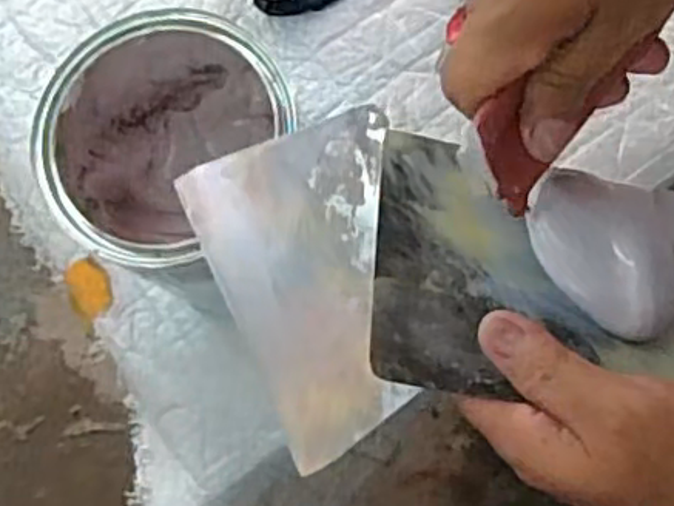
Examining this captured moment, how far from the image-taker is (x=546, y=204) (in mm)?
344

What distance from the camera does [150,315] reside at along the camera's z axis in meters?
0.755

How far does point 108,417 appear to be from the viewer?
1.529 metres

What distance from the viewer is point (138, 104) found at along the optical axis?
0.662 metres

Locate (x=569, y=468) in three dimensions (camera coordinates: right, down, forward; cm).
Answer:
(8.3, 7.6, 30.7)

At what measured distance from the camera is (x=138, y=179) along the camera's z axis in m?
0.660

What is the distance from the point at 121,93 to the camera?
657mm

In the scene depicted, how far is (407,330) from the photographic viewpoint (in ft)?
1.085

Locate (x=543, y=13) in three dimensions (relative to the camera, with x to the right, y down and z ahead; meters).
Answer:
(0.067, -0.076, 0.285)

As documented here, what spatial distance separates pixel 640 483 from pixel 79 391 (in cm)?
138.1

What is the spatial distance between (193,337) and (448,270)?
1.438 ft

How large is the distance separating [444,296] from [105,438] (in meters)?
1.286

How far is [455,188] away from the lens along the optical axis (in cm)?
34.7

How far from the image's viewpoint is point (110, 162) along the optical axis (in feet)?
2.125

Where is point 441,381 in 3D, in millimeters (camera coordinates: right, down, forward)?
(40, 48, 327)

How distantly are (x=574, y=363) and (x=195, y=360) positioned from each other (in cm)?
47.3
